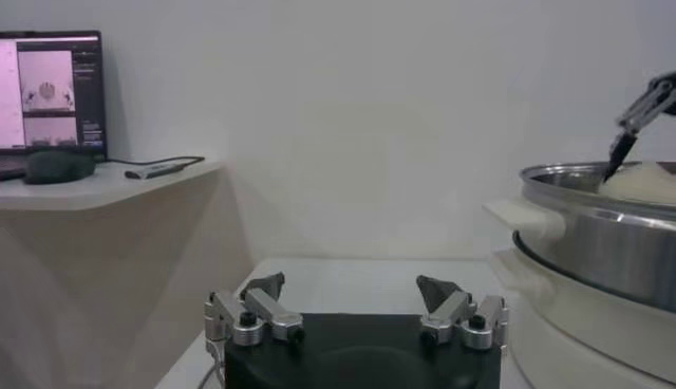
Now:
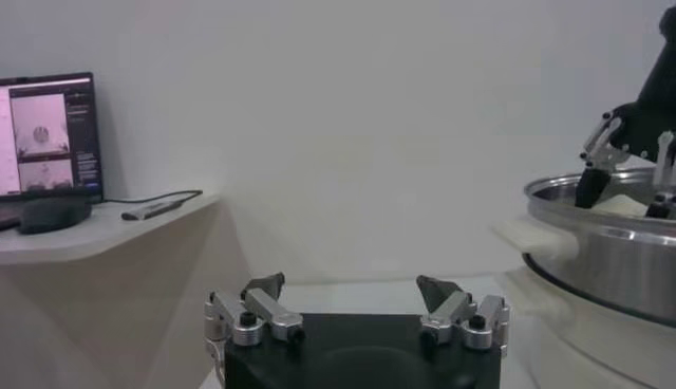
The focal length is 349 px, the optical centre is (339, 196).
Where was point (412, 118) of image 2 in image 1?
[418, 99]
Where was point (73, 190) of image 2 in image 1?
[77, 148]
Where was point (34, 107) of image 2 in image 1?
[41, 62]
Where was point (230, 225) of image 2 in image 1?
[231, 194]
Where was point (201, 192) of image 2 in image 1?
[203, 159]
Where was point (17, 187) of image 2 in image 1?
[22, 141]
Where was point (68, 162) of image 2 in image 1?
[73, 120]
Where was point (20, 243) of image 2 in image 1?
[25, 191]
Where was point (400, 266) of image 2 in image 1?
[395, 246]
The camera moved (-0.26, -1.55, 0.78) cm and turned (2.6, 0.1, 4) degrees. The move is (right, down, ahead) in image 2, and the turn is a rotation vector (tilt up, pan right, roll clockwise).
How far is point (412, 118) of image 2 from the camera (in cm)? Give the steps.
In image 1: (418, 99)
Lens distortion: small
With the camera's turn undone = (418, 99) rotated by (-2.6, -0.1, -4) degrees = (410, 111)
Disparity in y = 111 − 118 = -7 px, too small to triangulate
Estimated depth ≈ 65.0 cm
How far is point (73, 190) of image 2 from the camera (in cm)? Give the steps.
In image 1: (77, 148)
Lens distortion: small
With the camera's turn undone = (77, 148) rotated by (-2.6, -0.1, -4) degrees = (75, 182)
Disparity in y = 182 − 190 = -8 px, too small to triangulate
Estimated depth ≈ 70.0 cm
